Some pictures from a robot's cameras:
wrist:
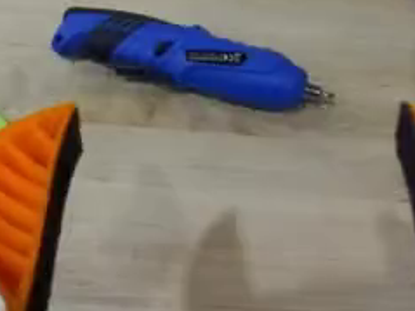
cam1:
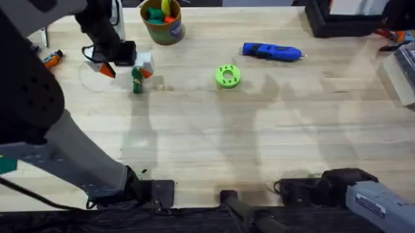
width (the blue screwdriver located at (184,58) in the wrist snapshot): 53 mm
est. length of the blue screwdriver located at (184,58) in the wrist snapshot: 221 mm
